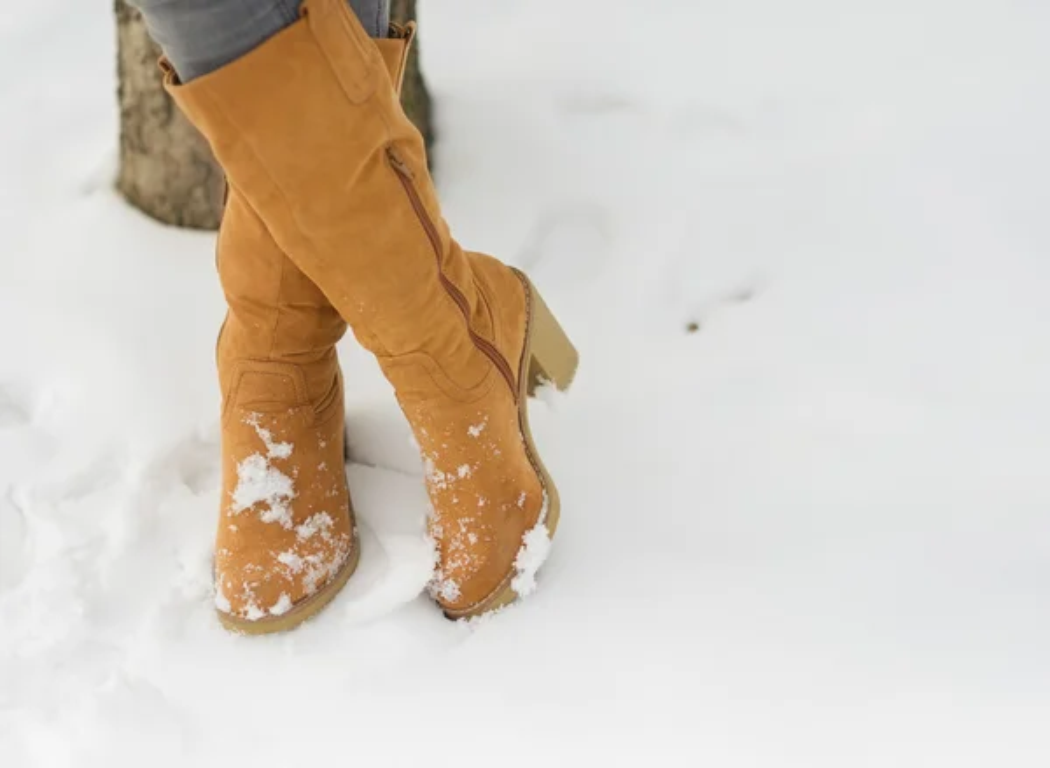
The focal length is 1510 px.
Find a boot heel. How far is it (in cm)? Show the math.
Pixel: (548, 350)
Edge pixels: (531, 284), (560, 390)
Apparent size = √((560 - 531)² + (390 - 284)²) = 110 px
Actual size ≈ 7.8 cm
Distance from the camera = focal length · actual size / apparent size = 1510 · 7.8 / 110 = 107.1 cm
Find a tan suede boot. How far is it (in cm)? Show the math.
Pixel: (279, 429)
Edge pixels: (273, 628), (378, 41)
Apparent size = √((378 - 273)² + (628 - 41)²) = 596 px
Actual size ≈ 38.6 cm
Distance from the camera = focal length · actual size / apparent size = 1510 · 38.6 / 596 = 97.8 cm
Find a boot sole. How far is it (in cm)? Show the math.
Pixel: (536, 375)
Edge pixels: (504, 606), (529, 280)
Apparent size = √((529 - 504)² + (606 - 280)²) = 327 px
Actual size ≈ 22.8 cm
Distance from the camera = focal length · actual size / apparent size = 1510 · 22.8 / 327 = 105.3 cm
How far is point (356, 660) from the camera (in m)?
0.959
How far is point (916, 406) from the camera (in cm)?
106.5
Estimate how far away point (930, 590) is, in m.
0.968
